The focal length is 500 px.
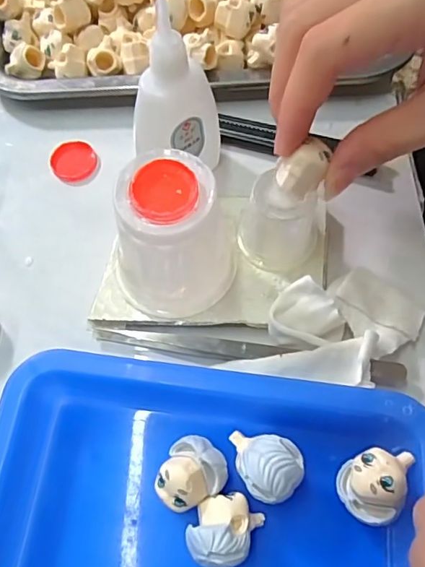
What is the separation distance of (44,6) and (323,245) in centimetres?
23.3

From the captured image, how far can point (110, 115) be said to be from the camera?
0.965ft

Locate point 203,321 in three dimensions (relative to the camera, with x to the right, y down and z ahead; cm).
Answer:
(-0.5, 1.8, 23.1)

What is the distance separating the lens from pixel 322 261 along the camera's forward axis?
0.24 metres

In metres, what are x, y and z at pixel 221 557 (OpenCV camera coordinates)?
(0.003, 0.097, 0.176)

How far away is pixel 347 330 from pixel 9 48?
0.26 meters

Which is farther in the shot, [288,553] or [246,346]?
[246,346]

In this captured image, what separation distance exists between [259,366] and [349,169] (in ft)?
0.29

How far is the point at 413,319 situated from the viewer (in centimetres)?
23.3

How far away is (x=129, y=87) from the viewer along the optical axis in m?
0.28

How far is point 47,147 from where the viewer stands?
28.6cm

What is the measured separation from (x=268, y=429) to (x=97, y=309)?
9.5 centimetres

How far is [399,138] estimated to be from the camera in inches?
7.64

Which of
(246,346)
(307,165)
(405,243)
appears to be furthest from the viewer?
(405,243)

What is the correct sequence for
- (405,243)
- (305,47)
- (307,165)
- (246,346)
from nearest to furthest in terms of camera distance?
(305,47) → (307,165) → (246,346) → (405,243)

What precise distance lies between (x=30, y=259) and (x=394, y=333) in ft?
0.59

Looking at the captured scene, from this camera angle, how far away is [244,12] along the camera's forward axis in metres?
0.28

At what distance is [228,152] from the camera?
0.28m

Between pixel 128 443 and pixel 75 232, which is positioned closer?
pixel 128 443

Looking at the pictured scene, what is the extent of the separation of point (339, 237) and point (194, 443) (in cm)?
12.9

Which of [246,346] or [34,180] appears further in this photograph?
[34,180]

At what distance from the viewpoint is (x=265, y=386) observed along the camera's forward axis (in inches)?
7.93

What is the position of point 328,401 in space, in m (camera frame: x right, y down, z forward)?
(0.045, 0.046, 0.198)
